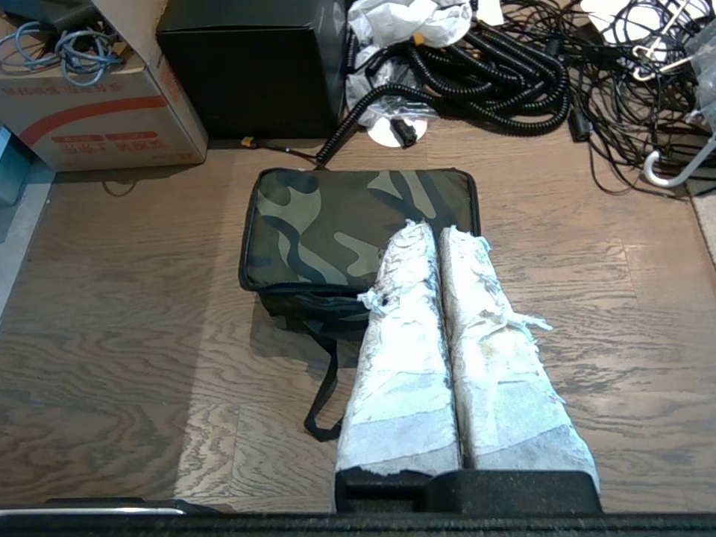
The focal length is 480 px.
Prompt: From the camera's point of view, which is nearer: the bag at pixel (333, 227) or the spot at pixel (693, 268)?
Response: The bag at pixel (333, 227)

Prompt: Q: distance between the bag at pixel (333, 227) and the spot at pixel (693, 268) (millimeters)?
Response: 588 mm

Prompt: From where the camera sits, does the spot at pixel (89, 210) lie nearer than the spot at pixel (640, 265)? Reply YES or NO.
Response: NO

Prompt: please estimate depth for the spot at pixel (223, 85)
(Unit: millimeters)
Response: 843 mm

